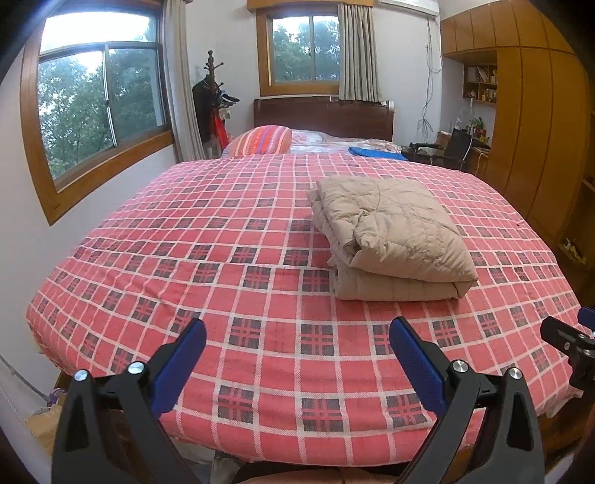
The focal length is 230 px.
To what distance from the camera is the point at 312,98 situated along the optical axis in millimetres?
2155

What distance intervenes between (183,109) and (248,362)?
2.087 meters

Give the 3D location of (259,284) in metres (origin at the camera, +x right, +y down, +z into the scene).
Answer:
(-0.053, 0.043, 0.312)

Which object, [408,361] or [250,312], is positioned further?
[250,312]

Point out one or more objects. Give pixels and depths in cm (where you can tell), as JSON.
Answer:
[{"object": "red plaid bed", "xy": [223, 261], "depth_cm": 35.0}, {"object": "striped pillow", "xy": [264, 140], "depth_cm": 146.4}, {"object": "blue cloth", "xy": [376, 153]}, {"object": "dark headboard", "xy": [324, 115], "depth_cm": 225.6}, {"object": "tan quilted jacket", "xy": [394, 238], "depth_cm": 24.7}]

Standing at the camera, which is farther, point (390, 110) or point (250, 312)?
point (390, 110)

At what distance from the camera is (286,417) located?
0.175 metres

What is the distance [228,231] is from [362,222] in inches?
9.99

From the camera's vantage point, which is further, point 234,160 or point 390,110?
point 390,110

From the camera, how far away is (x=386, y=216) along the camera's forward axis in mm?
282

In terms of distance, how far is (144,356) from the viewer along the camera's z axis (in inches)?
8.45

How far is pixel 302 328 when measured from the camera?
0.843 feet

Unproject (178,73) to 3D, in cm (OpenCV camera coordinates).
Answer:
(-100.6, -152.4, 128.1)

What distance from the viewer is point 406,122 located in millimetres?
2159

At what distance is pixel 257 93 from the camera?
2188 mm

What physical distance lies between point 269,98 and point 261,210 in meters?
2.468

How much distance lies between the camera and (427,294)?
0.265m

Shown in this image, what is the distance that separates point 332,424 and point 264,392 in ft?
0.242
